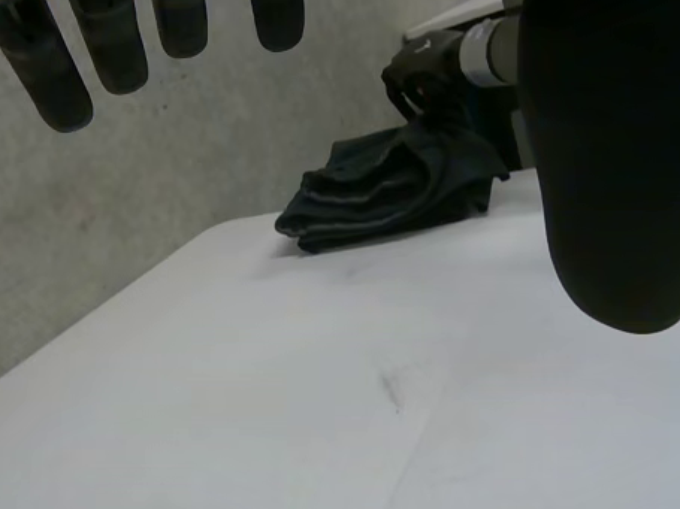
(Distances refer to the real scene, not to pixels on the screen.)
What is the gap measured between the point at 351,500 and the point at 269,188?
33.82 inches

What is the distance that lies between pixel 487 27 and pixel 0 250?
0.597 metres

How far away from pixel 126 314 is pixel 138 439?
302 mm

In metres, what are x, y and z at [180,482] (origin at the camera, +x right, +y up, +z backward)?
(-0.105, -0.150, -0.379)

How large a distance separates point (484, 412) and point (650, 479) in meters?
0.093

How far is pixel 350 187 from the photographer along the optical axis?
663mm

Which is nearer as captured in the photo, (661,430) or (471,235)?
(661,430)

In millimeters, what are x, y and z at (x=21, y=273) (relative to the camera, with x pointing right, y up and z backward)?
(-393, -24, -693)

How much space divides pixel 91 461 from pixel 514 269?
36.9cm

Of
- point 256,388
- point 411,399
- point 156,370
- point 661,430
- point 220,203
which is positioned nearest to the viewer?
point 661,430

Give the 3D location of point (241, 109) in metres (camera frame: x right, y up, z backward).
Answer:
(-0.183, 0.269, -1.071)

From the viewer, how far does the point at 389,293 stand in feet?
1.747

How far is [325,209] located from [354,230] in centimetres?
4.6

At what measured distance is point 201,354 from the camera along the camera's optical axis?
54.0 cm

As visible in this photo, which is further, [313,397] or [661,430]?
[313,397]

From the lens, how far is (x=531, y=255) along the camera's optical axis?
0.516 meters

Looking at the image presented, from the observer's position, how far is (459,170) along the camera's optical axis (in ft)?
2.056

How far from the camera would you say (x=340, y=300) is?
551mm

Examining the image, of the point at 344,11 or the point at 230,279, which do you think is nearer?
the point at 230,279

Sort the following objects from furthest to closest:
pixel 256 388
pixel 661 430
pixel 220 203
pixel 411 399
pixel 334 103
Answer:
pixel 334 103, pixel 220 203, pixel 256 388, pixel 411 399, pixel 661 430

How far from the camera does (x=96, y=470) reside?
417 mm

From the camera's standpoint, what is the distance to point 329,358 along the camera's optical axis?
0.463m

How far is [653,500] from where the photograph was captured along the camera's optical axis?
273 millimetres
